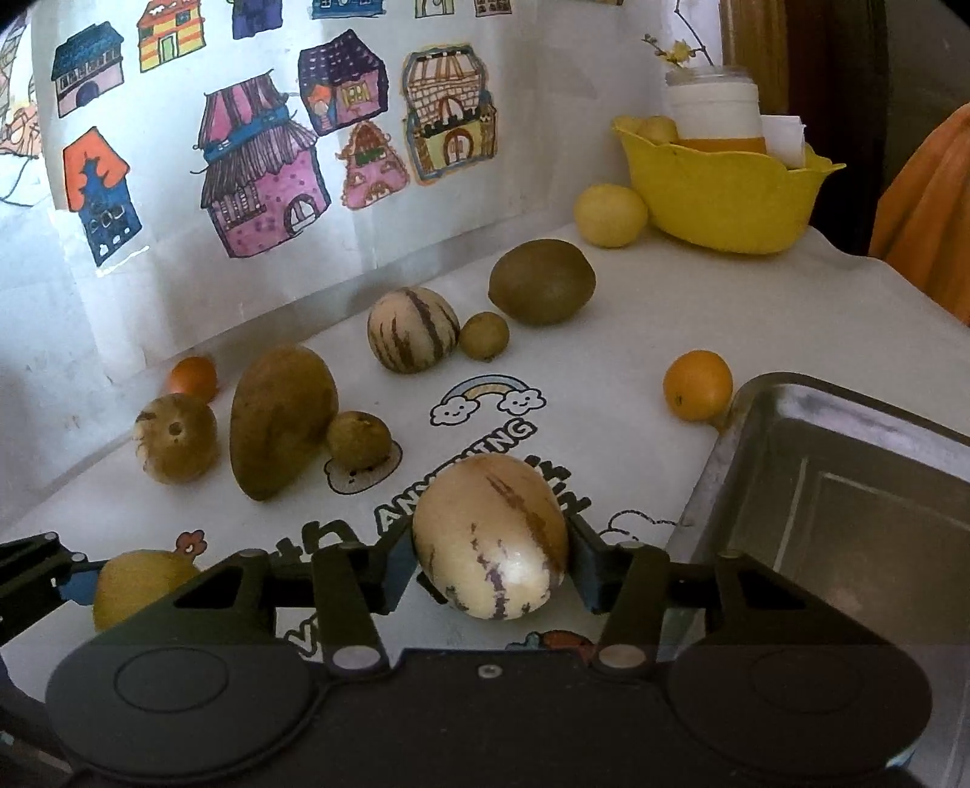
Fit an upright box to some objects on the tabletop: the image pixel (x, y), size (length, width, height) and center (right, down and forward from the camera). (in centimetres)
small brown kiwi: [357, 440]; [2.8, 1.6, 2.6]; [-5.8, 2.4, 20.4] cm

